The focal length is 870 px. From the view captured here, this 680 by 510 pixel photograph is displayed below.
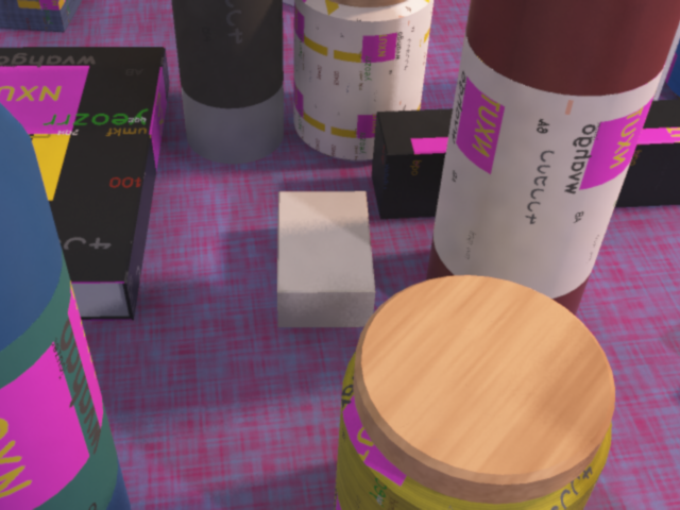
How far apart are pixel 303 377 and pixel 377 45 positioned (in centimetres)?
17.8

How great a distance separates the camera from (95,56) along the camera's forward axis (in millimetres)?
537

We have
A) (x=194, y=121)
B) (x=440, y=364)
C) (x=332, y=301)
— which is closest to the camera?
(x=440, y=364)

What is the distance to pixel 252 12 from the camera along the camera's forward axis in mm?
447

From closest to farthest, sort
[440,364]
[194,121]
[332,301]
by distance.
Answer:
1. [440,364]
2. [332,301]
3. [194,121]

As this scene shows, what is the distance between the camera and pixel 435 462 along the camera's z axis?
0.818 ft

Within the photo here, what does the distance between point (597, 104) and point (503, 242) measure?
7.6 centimetres

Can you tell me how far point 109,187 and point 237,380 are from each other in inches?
5.07

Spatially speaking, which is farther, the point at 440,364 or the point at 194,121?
the point at 194,121

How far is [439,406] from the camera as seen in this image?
26.2 centimetres

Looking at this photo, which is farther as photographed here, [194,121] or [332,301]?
[194,121]

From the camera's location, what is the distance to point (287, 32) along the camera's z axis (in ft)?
2.024

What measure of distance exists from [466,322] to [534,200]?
85 millimetres

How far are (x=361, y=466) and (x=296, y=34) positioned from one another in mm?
281

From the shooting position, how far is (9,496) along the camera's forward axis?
0.261m

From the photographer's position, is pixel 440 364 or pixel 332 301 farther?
pixel 332 301

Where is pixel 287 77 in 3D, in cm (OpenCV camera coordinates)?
(-3.5, -11.9, 57.8)

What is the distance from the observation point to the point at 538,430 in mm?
257

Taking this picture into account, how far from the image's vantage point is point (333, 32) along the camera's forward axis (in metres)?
0.454

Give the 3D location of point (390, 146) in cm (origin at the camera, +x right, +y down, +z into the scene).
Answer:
(2.6, -5.7, 45.5)

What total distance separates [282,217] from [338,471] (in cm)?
16.7

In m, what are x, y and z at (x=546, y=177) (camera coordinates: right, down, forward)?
(0.080, -0.030, 0.341)

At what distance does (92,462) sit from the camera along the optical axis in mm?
291
